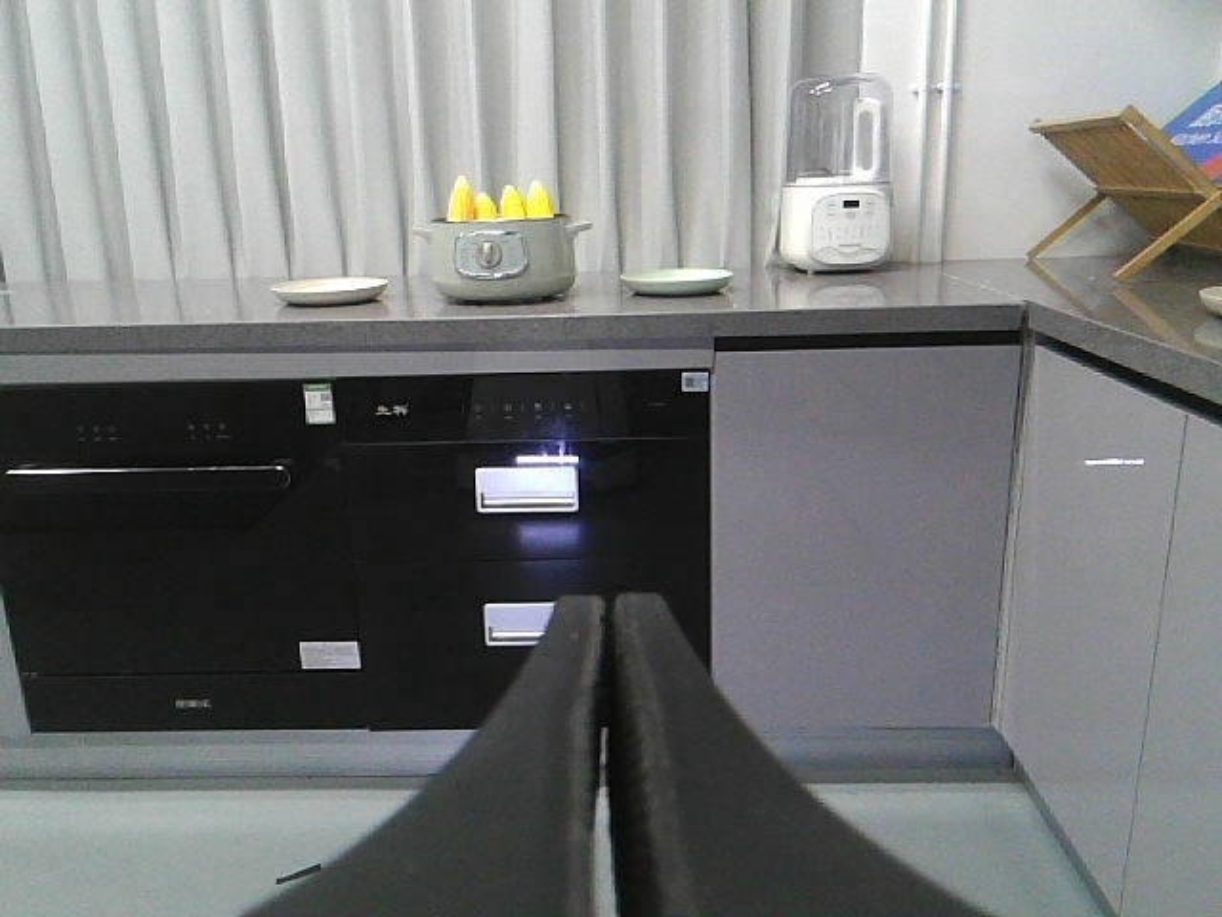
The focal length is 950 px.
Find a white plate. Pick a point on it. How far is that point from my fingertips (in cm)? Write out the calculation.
Where the fingertips would meet: pixel (612, 666), depth: about 12.0 cm
White plate: pixel (316, 291), depth: about 159.1 cm
Ahead = object depth - fingertip depth = 159.1 - 12.0 = 147.1 cm
Right of the fingertips: about -49.5 cm
Down from the fingertips: about -26.2 cm
Straight-line distance = sqrt(ahead^2 + right^2 + down^2) = sqrt(147.1^2 + (-49.5)^2 + (-26.2)^2) = 157.4 cm
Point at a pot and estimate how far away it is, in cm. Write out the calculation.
Pixel: (482, 258)
Edge pixels: (430, 262), (573, 256)
Span in pixels = sqrt((573 - 430)^2 + (262 - 256)^2) = 143 px
Real span: about 23.7 cm
Depth = focal length * real span / span in pixels = 950 * 23.7 / 143 = 157.4 cm
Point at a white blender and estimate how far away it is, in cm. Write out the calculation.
Pixel: (837, 157)
Edge pixels: (835, 77), (835, 270)
Span in pixels = 270 - 77 = 193 px
Real span: about 37.0 cm
Depth = focal length * real span / span in pixels = 950 * 37.0 / 193 = 182.1 cm
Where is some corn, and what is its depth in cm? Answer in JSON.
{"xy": [541, 209], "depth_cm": 164.9}
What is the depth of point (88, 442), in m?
1.518
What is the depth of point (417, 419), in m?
1.496
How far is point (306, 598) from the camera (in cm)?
158.4
